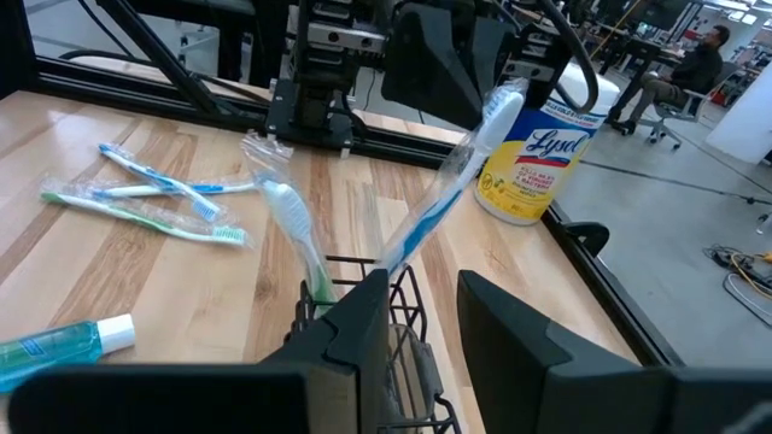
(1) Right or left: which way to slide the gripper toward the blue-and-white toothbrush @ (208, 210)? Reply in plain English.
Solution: Relative to my fingers, the blue-and-white toothbrush @ (208, 210) is on my left.
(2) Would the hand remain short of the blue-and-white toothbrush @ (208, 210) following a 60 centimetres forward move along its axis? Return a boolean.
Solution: False
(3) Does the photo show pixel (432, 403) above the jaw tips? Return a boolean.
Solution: False.
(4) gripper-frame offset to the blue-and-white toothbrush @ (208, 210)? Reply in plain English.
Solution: In the gripper's own frame, the offset from the fingertips to the blue-and-white toothbrush @ (208, 210) is 19.9 centimetres left, 8.0 centimetres down and 29.1 centimetres forward.
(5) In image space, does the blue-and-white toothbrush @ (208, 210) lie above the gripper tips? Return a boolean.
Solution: True.
